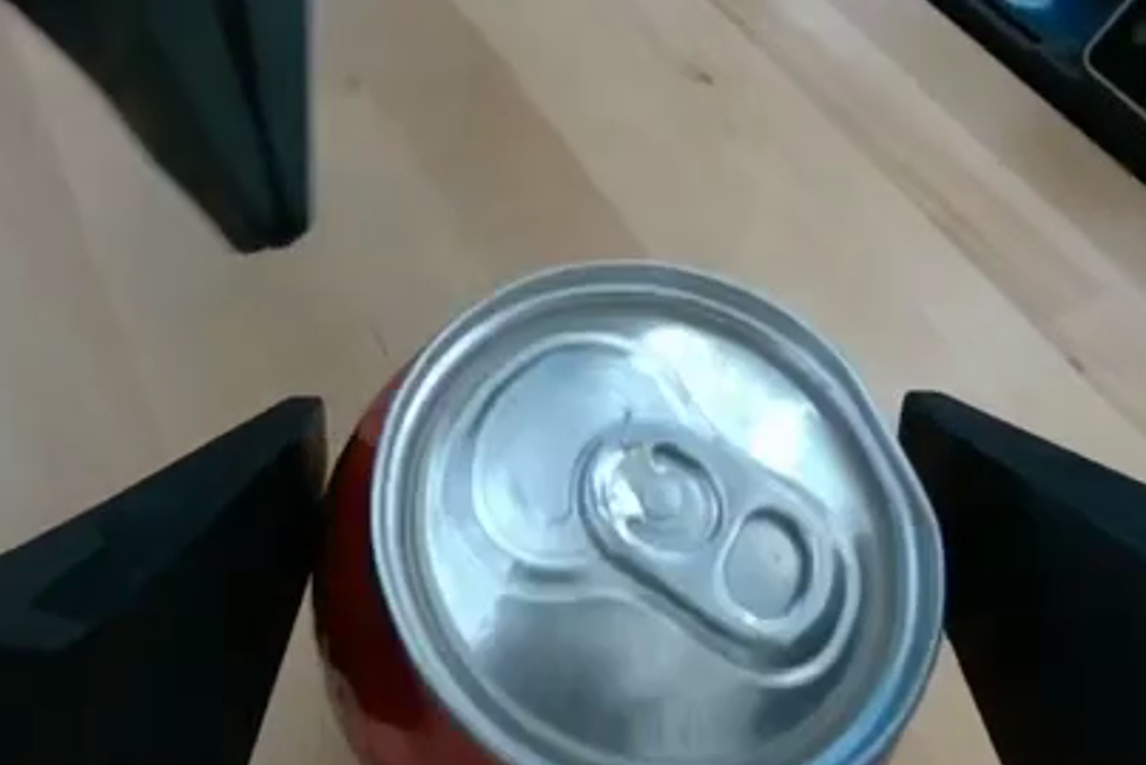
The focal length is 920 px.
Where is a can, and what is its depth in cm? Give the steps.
Location: (629, 581)
Edge pixels: (328, 519), (934, 519)
Apparent span = 934 - 328 = 606 px
Real span: about 5.8 cm
Depth = focal length * real span / apparent span = 920 * 5.8 / 606 = 8.8 cm
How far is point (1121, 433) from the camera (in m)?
0.252
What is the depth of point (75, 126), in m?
0.271
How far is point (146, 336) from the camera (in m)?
0.231
